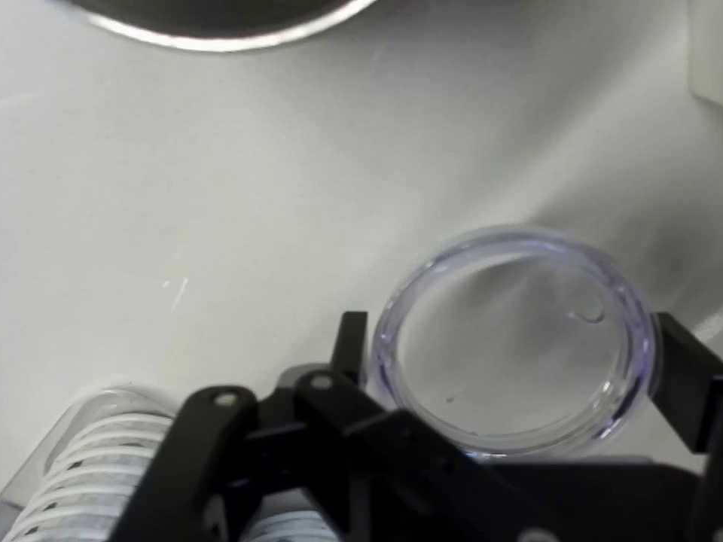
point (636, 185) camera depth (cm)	20
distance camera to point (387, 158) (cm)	20
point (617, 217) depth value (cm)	20
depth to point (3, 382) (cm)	25
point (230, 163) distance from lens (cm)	20
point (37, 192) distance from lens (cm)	21
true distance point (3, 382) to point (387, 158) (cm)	19
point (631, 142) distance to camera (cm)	19
